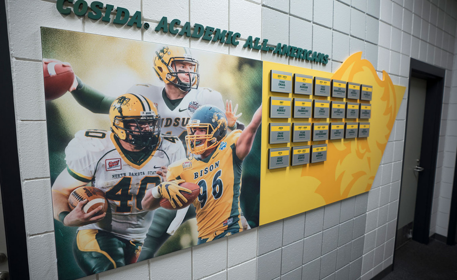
Question: Can u tell how long the dark doorway at (422,151) is
A: 7.0 feet B: 12.0 feet
Answer: A

